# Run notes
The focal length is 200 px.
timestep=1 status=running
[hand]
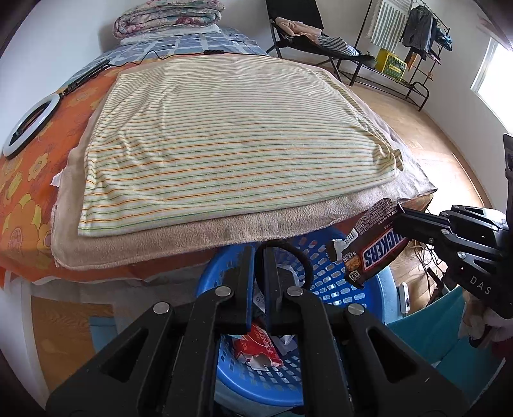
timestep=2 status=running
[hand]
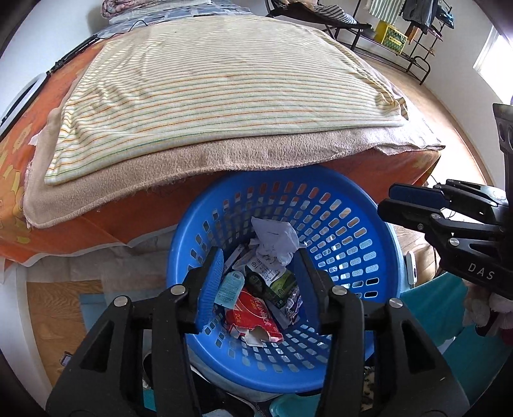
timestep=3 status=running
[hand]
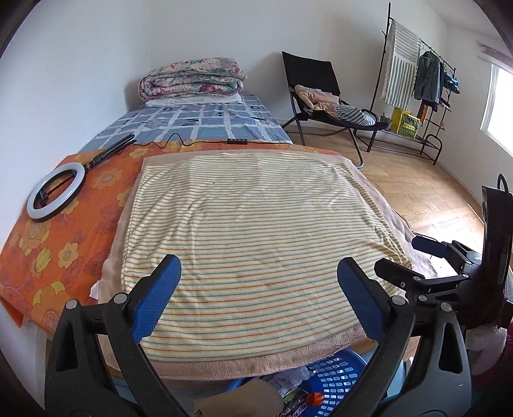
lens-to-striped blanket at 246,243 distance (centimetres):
32.3
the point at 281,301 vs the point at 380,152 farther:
point at 380,152
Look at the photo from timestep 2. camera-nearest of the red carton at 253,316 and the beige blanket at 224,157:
beige blanket
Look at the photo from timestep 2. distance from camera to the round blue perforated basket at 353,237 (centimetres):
25.5
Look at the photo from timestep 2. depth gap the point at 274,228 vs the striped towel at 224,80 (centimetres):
13.0
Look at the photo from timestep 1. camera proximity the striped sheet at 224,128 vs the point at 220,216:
point at 220,216
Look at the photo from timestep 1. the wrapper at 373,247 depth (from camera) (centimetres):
13.1
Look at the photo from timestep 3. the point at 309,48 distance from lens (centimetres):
141.2
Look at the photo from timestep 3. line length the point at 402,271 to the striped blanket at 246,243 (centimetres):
24.2
